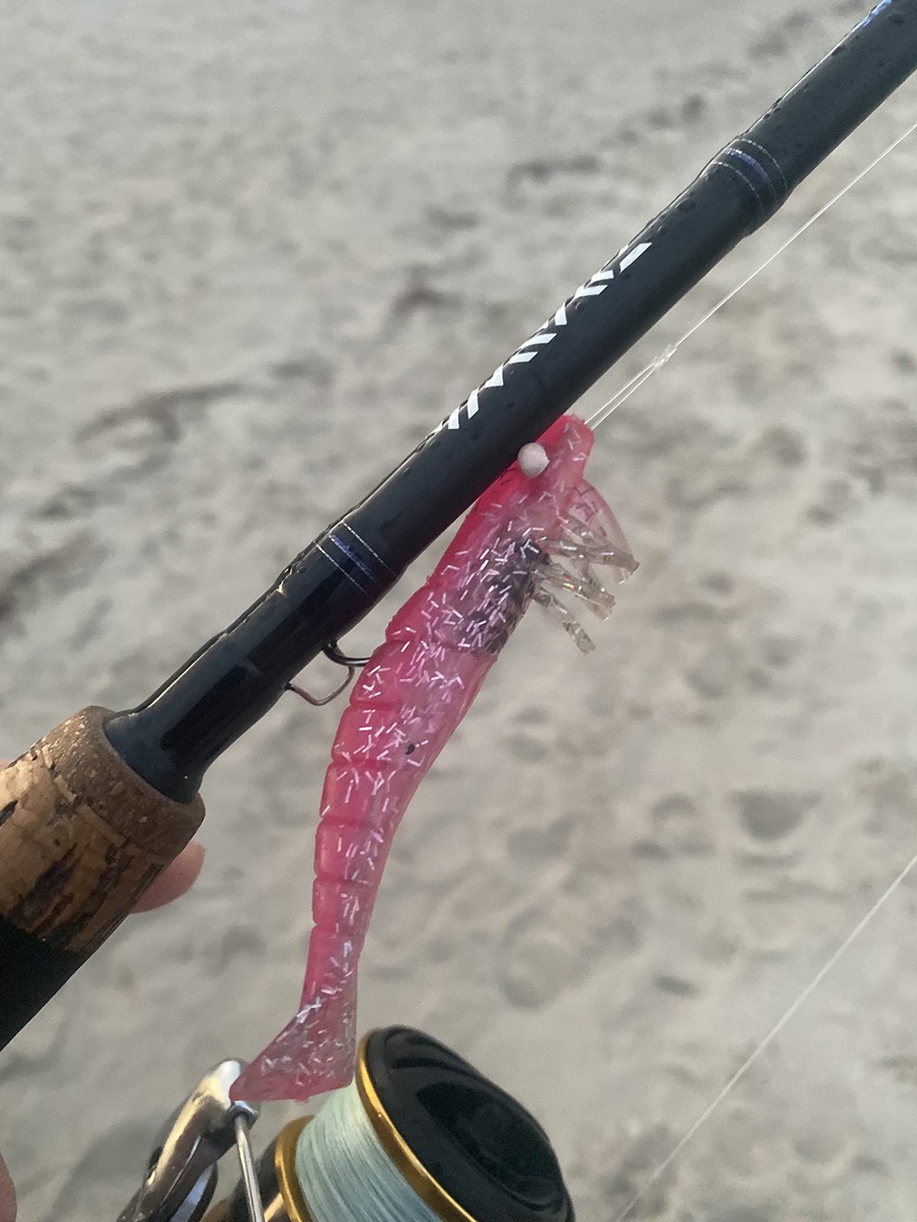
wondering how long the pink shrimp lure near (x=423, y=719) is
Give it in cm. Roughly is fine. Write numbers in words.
ten centimetres
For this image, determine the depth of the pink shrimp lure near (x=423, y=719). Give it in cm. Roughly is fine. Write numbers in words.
twenty centimetres
